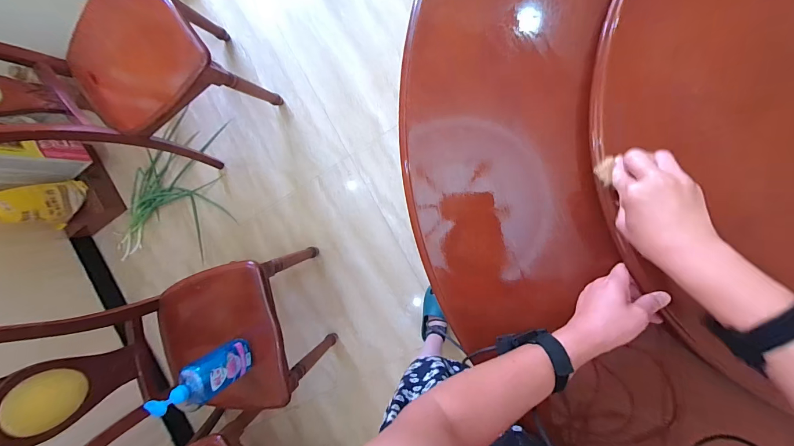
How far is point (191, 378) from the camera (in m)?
0.81
